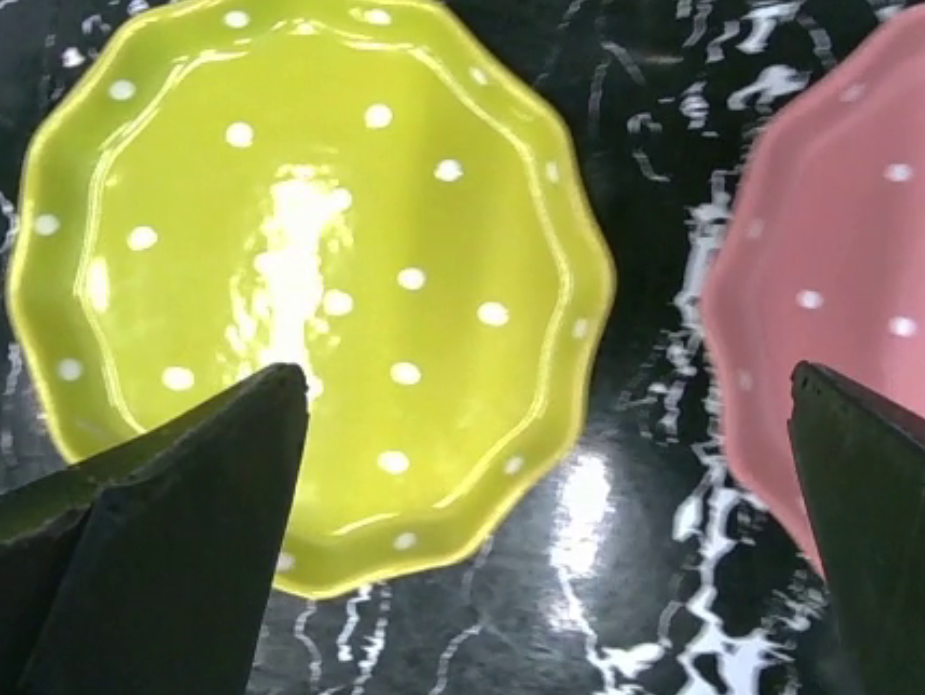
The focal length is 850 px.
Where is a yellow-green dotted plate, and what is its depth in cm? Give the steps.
Position in the image: (294, 171)
Opposite edges: (89, 74), (525, 489)
Size in pixels = √((525 - 89)² + (489 - 74)²) = 602 px
Physical size ≈ 18.9 cm
Depth = focal length × physical size / size in pixels = 850 × 18.9 / 602 = 26.7 cm
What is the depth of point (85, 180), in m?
0.278
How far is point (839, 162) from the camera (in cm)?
25.2
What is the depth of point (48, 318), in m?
0.279
